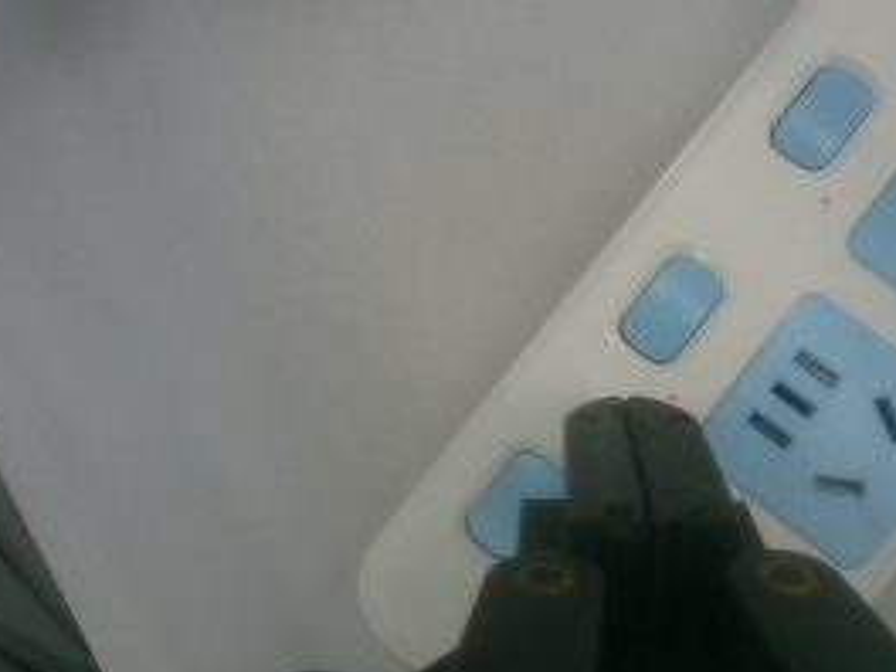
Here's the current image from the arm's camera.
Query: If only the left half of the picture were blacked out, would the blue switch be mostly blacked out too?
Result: no
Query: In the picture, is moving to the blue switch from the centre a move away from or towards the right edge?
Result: towards
